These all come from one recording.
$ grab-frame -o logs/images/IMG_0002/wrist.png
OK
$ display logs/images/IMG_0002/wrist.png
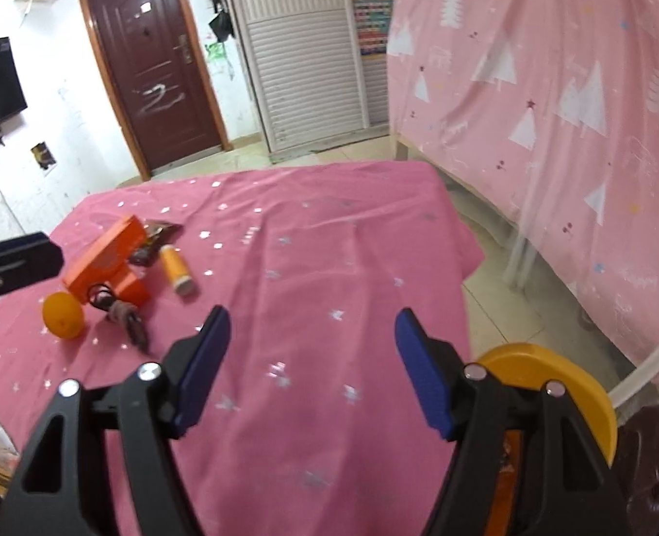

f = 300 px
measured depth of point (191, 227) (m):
0.28
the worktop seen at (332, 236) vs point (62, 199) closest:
worktop seen at (332, 236)
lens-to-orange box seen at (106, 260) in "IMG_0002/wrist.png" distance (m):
0.20
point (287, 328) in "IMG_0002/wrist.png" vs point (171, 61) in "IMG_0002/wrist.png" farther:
point (171, 61) in "IMG_0002/wrist.png"
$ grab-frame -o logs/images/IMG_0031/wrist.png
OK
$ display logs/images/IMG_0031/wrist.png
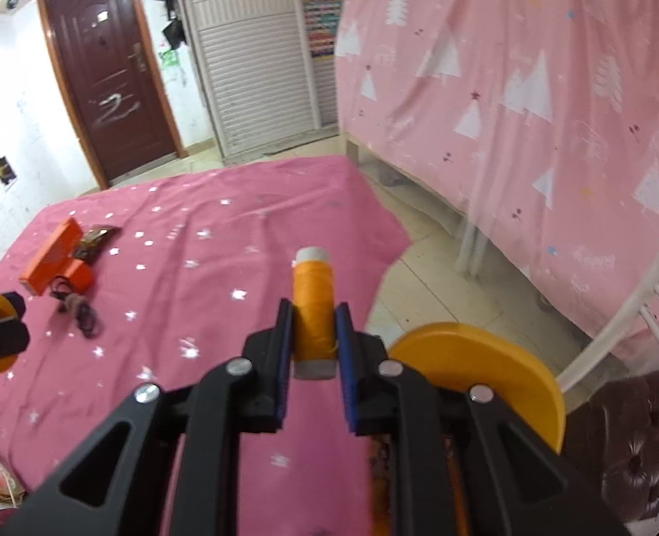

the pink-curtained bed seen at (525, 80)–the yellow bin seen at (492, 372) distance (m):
0.86
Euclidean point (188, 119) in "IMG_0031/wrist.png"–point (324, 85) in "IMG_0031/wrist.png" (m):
1.19
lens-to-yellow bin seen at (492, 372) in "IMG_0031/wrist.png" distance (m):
0.28
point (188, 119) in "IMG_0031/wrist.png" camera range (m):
2.10
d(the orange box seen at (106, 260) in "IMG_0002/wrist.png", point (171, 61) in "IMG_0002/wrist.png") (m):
2.51
